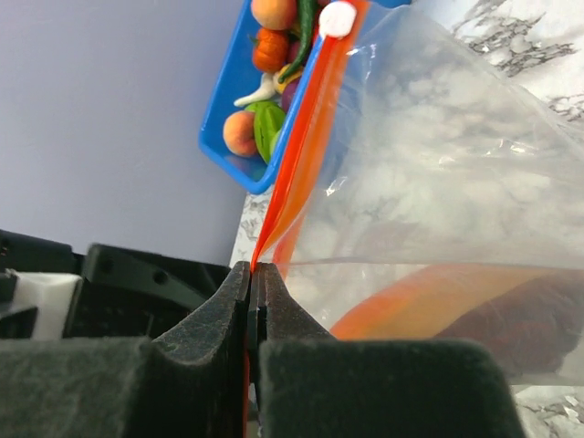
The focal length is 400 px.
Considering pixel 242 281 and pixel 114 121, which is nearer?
pixel 242 281

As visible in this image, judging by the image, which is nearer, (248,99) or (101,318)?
(101,318)

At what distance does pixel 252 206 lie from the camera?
0.786 metres

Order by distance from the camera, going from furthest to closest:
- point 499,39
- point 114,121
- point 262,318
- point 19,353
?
point 114,121, point 499,39, point 262,318, point 19,353

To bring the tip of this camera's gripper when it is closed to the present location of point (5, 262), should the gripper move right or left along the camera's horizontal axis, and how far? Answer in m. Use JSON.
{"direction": "left", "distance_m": 0.193}

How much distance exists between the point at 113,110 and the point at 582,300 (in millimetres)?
706

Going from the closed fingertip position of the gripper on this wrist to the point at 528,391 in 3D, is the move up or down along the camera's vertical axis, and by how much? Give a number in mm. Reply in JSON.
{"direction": "down", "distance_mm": 125}

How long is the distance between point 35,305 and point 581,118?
443 mm

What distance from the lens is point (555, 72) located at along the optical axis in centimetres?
37.3

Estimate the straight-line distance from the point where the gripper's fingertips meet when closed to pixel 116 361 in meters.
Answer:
0.117

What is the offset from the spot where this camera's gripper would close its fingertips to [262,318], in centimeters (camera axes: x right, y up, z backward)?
(0.7, -0.4, 5.5)

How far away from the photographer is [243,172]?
583 millimetres

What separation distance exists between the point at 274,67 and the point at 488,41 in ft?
1.150

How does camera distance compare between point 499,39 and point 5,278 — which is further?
point 499,39

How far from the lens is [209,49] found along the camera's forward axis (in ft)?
2.499

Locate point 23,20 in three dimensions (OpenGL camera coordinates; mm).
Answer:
(-422, 312, -596)

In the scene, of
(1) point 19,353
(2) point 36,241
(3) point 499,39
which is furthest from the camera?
(3) point 499,39

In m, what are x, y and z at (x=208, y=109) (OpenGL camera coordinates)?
(-0.156, 0.204, -0.729)

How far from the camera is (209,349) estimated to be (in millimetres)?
68

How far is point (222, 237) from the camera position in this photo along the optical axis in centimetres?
84.0

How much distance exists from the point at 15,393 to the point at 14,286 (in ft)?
0.780

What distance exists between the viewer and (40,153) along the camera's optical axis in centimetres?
63.6

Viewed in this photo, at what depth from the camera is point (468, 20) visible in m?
0.461

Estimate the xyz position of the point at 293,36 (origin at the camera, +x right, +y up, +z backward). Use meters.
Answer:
(0.001, 0.306, -0.663)

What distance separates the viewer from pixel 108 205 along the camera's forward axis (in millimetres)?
706

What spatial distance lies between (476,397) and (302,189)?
10.5cm

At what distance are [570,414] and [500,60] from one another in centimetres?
33.4
